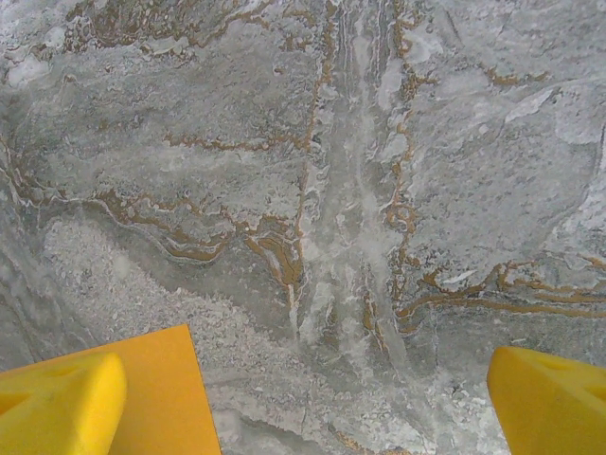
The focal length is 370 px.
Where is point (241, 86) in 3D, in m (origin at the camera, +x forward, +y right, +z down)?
(0.157, -0.027, -0.060)

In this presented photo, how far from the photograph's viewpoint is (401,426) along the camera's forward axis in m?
0.13

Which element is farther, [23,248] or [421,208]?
[23,248]

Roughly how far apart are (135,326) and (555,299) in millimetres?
181

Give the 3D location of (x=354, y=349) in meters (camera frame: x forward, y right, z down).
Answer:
(0.140, 0.019, 0.046)

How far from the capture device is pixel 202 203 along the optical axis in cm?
16.7

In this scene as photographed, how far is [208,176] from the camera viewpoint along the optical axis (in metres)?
0.17

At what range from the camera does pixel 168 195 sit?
17.5cm

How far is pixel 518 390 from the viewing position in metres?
0.08

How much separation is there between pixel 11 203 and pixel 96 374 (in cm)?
20.5

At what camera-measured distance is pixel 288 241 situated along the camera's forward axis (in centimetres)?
15.0

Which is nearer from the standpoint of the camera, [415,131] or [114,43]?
[415,131]

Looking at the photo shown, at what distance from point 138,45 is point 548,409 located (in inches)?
8.31

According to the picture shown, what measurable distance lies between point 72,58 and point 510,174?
22.4 cm

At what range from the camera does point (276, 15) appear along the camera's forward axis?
0.490 feet

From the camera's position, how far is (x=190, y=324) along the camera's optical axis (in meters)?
0.17

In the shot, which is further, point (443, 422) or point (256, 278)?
point (256, 278)
